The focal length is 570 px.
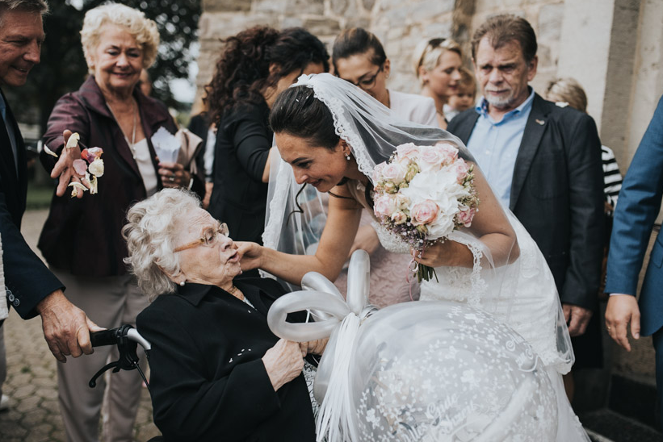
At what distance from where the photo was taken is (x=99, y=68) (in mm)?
3308

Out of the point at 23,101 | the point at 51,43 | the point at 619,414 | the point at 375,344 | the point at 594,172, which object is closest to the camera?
the point at 375,344

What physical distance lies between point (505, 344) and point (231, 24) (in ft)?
22.6

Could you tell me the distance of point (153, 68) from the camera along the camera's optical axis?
17572mm

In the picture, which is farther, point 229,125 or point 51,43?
point 51,43

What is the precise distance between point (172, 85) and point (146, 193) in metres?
16.6

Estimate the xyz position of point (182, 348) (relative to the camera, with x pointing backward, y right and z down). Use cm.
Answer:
(-214, -56, 49)

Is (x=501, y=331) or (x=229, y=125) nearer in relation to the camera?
(x=501, y=331)

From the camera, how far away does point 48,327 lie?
81.9 inches

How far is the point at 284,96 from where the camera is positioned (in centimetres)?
237

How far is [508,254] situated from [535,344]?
48cm

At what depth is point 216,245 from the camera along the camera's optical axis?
2492 millimetres

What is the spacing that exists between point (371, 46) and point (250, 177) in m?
1.16

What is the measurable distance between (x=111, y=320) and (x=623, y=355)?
3681mm

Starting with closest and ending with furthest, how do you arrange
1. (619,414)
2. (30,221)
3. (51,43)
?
(619,414)
(30,221)
(51,43)

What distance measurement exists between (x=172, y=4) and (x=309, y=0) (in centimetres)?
1196

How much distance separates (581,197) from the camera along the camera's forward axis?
3.06 m

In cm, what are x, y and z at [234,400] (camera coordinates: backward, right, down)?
(-205, -35, 65)

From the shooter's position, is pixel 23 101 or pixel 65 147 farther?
pixel 23 101

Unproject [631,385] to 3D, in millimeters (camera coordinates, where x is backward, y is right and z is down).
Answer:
(-4260, 2223, 1219)

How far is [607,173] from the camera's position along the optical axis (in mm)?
3870

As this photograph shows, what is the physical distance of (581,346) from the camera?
3.45 metres

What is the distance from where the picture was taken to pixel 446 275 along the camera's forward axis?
2662mm
